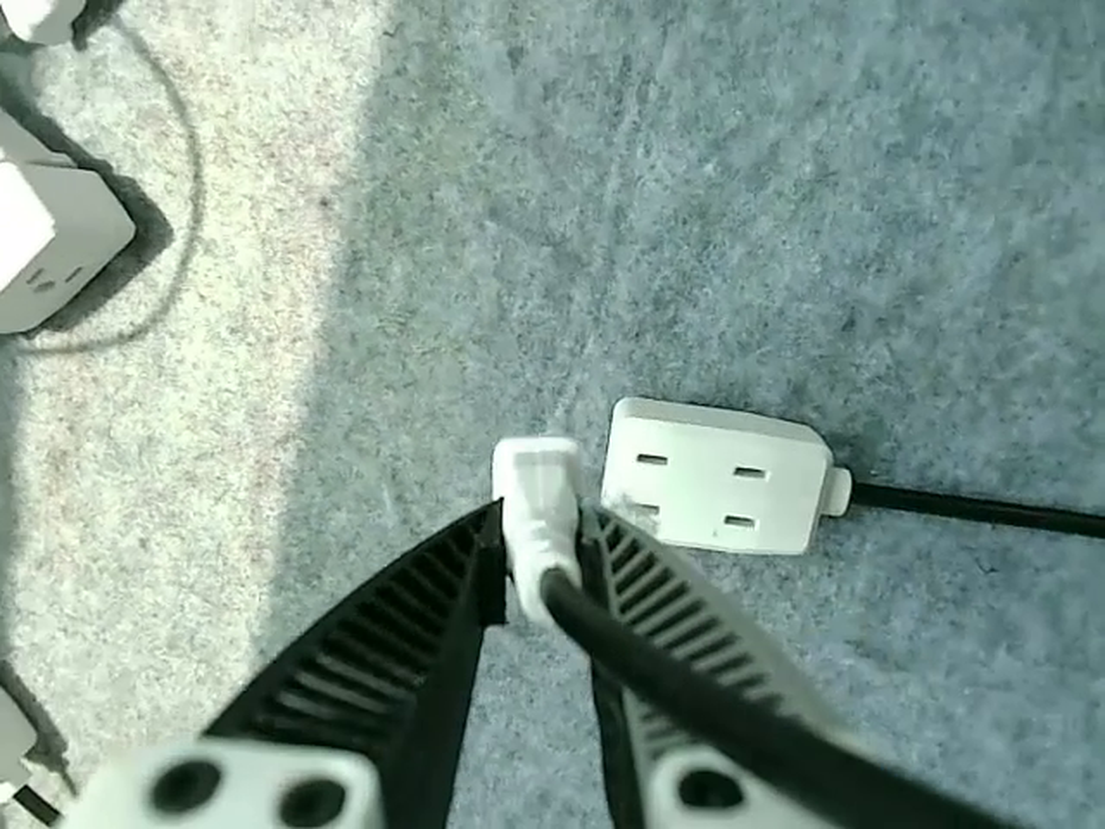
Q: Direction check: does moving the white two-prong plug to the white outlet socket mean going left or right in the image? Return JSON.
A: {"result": "right"}
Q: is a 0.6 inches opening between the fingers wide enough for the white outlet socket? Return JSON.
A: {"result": false}
